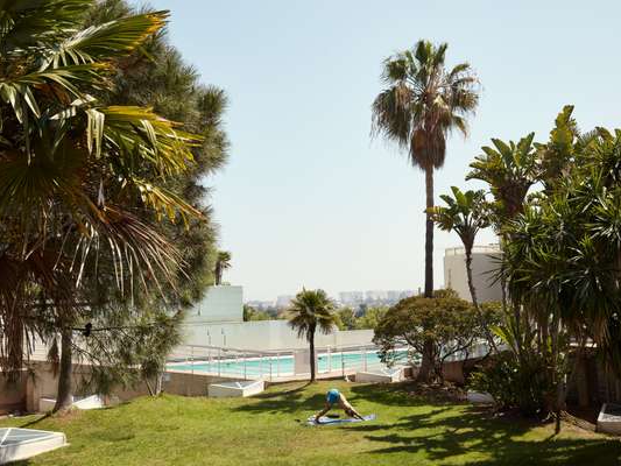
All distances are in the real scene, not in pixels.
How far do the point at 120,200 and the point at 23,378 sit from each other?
15852 millimetres

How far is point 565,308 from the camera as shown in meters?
9.40

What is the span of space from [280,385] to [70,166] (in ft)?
57.7

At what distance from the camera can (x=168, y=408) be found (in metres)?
17.3

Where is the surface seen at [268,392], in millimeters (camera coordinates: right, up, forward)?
(-1395, -5287, 20827)

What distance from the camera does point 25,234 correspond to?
550 cm

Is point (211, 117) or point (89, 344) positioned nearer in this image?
point (89, 344)

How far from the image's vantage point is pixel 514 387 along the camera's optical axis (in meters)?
13.9

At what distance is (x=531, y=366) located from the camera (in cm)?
1380

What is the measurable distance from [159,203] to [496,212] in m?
12.4

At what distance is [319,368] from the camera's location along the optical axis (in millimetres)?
24891

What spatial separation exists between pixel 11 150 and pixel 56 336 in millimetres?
7671

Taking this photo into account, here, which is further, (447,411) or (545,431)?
(447,411)

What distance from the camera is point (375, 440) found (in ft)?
40.5

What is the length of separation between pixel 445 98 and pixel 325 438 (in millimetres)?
13969

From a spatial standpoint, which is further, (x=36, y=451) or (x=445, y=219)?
(x=445, y=219)

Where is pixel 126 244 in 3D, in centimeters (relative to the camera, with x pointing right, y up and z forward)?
(-182, -11, 618)

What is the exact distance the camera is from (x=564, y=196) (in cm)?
1061

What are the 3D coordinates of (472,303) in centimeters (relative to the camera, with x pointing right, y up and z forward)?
(537, -234, 2079)

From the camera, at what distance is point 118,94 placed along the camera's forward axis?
1250 cm

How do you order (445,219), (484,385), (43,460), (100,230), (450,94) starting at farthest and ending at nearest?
(450,94) → (445,219) → (484,385) → (43,460) → (100,230)

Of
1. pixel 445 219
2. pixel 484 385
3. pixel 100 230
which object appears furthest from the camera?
pixel 445 219

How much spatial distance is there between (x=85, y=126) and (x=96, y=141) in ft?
1.99
